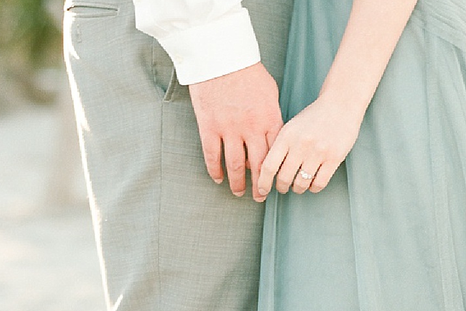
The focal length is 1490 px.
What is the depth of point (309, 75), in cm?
178.0
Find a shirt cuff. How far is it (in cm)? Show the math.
Location: (212, 49)
Endpoints: (172, 60), (255, 36)
Apparent size = √((255 - 172)² + (60 - 36)²) = 86 px
Real size ≈ 9.5 cm
Depth = focal length · real size / apparent size = 1490 · 9.5 / 86 = 164.6 cm
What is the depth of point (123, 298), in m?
1.741
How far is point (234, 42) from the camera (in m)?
1.649
